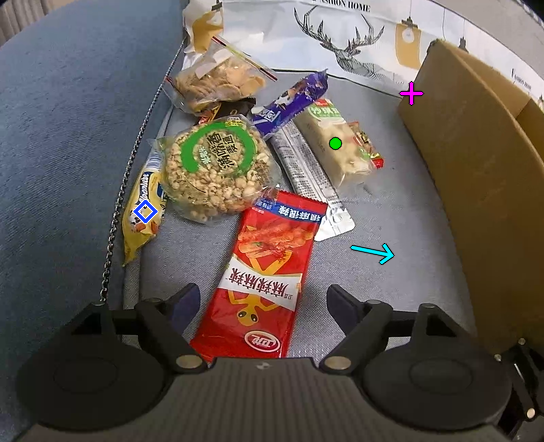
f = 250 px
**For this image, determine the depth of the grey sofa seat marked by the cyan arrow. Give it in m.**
0.198 m

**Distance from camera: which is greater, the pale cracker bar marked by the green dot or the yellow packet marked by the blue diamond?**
The pale cracker bar

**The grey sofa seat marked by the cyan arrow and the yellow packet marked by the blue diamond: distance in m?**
0.203 m

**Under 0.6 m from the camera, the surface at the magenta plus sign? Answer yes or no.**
Yes

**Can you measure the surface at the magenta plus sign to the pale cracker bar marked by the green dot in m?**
0.170 m

